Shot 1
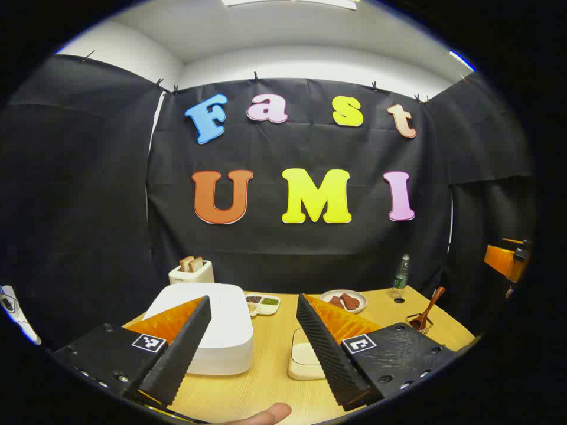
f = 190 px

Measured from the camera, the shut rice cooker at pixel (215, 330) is 25.6 cm away.
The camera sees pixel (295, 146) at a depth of 84.6 cm.
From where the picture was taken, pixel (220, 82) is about 82.1 cm away.
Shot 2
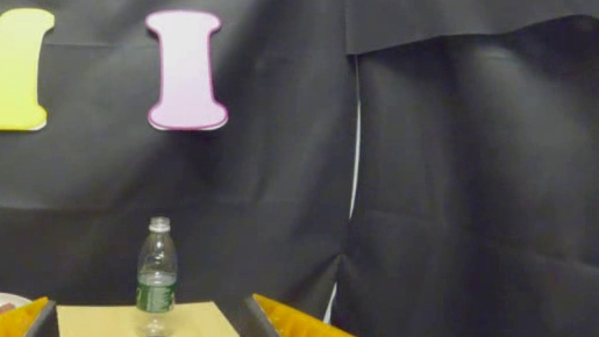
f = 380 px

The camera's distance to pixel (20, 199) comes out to 56.7 cm.
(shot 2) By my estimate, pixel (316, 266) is 97.3 cm from the camera.
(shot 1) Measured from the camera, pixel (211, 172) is 84.6 cm away.
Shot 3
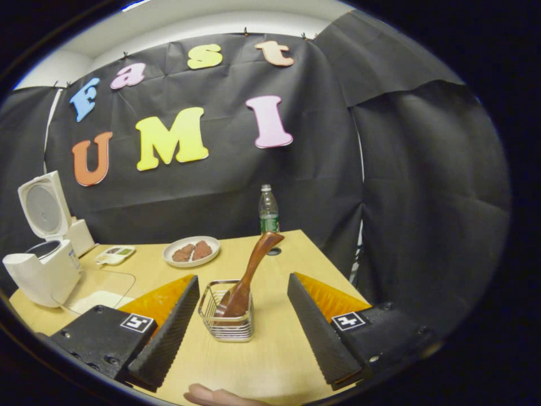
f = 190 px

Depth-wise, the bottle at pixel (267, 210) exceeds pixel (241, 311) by 34.2 cm.
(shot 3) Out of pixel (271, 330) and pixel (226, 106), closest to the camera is pixel (271, 330).
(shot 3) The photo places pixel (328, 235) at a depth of 89.0 cm.
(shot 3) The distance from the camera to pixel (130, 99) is 58.5 cm.
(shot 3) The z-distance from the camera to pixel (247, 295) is 24.6 cm.
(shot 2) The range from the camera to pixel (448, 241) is 77.8 cm.
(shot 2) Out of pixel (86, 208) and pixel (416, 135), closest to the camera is pixel (86, 208).
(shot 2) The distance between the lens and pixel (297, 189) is 90.5 cm.
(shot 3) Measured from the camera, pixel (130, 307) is 6.6 cm away.
